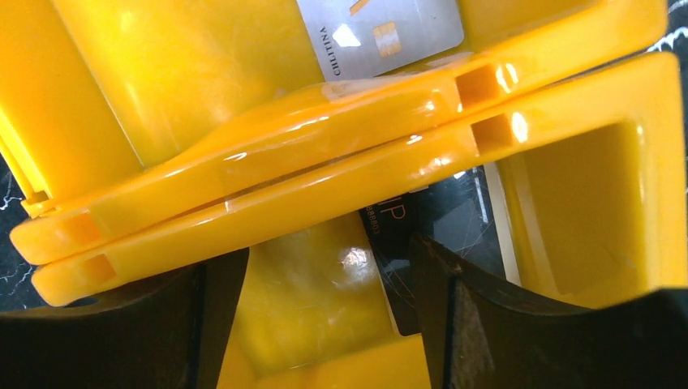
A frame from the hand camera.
As seen in the photo, which lies farther from the camera: the point at (446, 196) or the point at (68, 156)?
point at (446, 196)
Please report the distance between the lens and the point at (637, 90). [mm] Number only.
71
Compute the norm of the vector from the point at (68, 156) to the point at (446, 196). [mm] Number only.
139
camera to the point at (492, 71) distance pls
[mm] Number only.
70
in the picture how much farther away the point at (21, 305) is than the point at (234, 163)
[mm] Number only.
99
Depth to the point at (178, 121), please. [mm] Number only.
142
Now find how far the point at (234, 163) is from the point at (178, 121). [mm] Number only.
80
